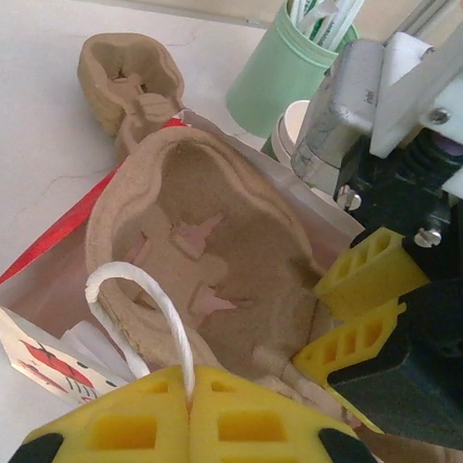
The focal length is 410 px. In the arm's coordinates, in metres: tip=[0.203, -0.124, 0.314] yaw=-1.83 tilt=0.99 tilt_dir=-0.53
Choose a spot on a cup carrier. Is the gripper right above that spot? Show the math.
Cup carrier: at (204, 246)
Going straight down, the gripper lands at: (57, 436)
Gap right in the image ≈ 0.041 m
Gap up in the image ≈ 0.082 m
Image right, in the arm's axes = (cos(yaw), sin(yaw)) = (cos(-1.83), sin(-1.83)) = (-0.256, -0.967)
Image up, in the arm's axes = (-sin(yaw), cos(yaw)) = (0.967, -0.256)
Move = gap right × image right + gap up × image up = 0.041 × (-0.256, -0.967) + 0.082 × (0.967, -0.256) = (0.069, -0.061) m
Target = tip + move = (0.203, -0.124) + (0.069, -0.061) = (0.272, -0.185) m
Distance to move = √(0.069² + (-0.061)²) = 0.092 m
Lined up (within 0.02 m)? 0.092 ≥ 0.02, so no
